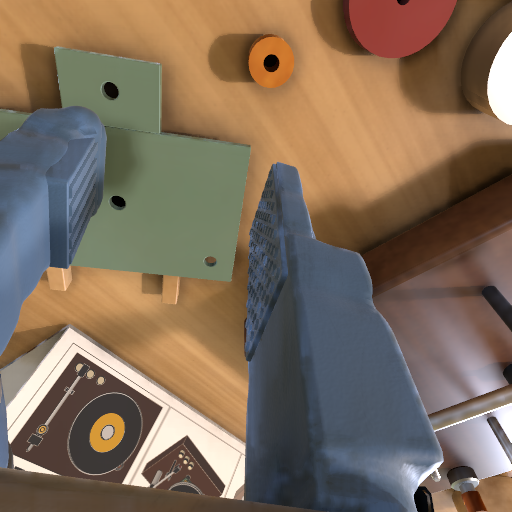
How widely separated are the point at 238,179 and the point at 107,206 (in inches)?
2.83

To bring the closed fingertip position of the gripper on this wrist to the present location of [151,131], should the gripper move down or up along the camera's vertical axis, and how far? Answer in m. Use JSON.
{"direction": "up", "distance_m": 0.037}

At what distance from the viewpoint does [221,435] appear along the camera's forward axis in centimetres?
34.6

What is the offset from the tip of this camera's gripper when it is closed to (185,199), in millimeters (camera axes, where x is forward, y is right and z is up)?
(52, -39, 8)

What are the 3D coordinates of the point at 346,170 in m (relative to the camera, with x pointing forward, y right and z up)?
(0.206, 0.051, 0.048)

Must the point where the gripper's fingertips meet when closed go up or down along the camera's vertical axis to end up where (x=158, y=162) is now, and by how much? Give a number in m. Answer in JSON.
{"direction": "up", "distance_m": 0.024}

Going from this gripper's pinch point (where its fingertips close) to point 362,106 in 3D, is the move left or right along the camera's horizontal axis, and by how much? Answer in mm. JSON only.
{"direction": "right", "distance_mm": 53}

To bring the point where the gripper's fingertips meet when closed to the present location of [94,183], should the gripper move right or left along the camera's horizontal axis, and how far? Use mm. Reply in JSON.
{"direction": "left", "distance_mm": 53}

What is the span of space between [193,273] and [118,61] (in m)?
0.117

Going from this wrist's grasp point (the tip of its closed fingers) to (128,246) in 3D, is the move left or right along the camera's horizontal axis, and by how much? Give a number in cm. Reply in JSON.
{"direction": "left", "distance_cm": 7.5}

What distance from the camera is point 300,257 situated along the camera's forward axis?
0.267 feet

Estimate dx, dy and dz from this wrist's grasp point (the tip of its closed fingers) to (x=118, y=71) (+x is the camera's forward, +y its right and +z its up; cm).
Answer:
(1.6, -6.1, 5.7)

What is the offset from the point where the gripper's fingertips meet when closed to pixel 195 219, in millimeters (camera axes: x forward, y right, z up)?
(60, -34, -2)

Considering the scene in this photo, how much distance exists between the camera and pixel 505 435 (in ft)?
0.889

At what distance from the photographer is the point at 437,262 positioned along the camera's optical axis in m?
0.195

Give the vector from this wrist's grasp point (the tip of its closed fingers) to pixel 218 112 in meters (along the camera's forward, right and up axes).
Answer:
(0.043, -0.020, 0.050)

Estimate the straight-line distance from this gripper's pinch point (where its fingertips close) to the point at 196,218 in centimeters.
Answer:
6.8

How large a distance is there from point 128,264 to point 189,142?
0.278 ft

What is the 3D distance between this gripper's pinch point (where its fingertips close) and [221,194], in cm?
5.6

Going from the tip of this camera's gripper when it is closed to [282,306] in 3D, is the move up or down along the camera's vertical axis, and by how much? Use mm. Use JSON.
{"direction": "down", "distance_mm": 33}
